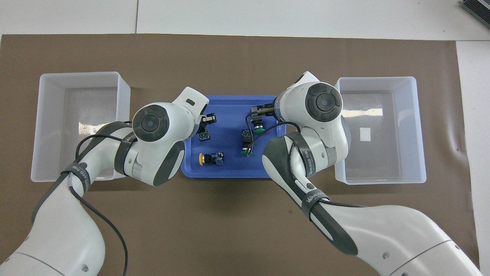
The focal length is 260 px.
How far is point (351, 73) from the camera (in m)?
0.915
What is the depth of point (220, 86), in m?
0.899
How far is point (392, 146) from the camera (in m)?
0.883
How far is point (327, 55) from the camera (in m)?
0.925
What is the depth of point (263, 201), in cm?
85.4
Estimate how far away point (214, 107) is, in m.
0.894
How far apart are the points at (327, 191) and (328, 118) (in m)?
0.455
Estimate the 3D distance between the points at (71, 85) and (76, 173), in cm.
56.7
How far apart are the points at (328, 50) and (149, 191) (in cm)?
78.1
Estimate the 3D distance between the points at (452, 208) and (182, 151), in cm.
88.4
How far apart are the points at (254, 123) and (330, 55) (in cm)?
37.0
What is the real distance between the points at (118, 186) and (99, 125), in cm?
21.6
